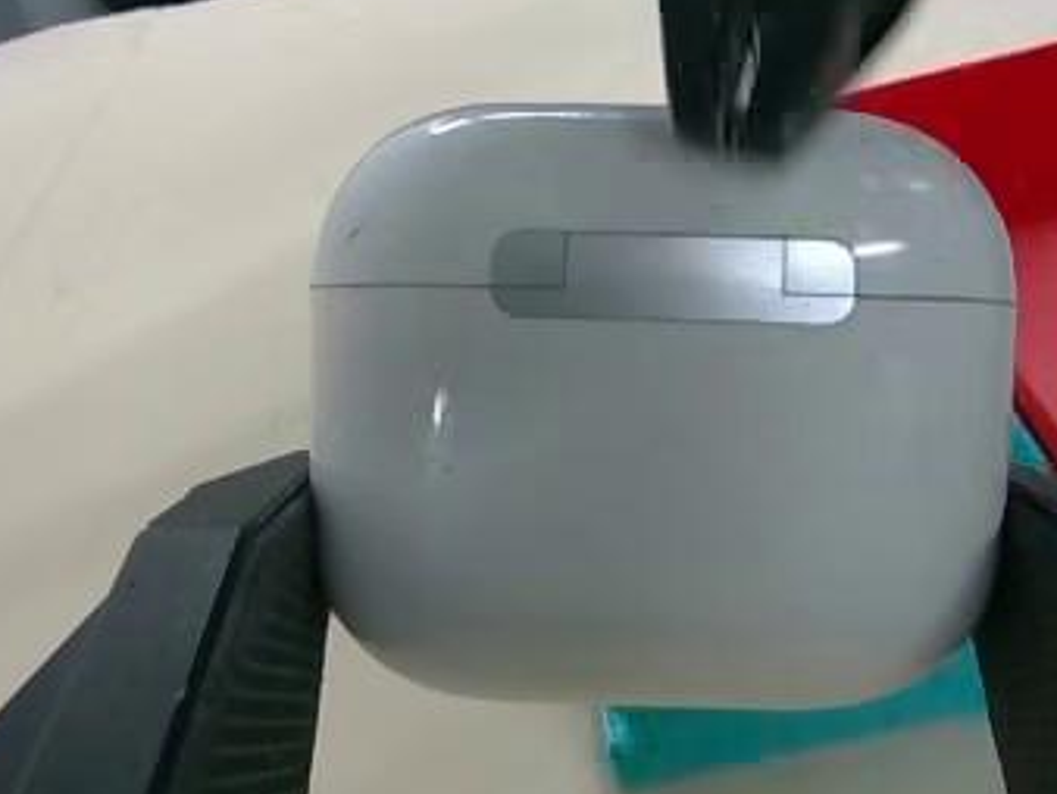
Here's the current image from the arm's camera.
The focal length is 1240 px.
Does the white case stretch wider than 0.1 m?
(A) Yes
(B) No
(B) No

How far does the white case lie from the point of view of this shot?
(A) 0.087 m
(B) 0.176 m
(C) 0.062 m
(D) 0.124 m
(A) 0.087 m

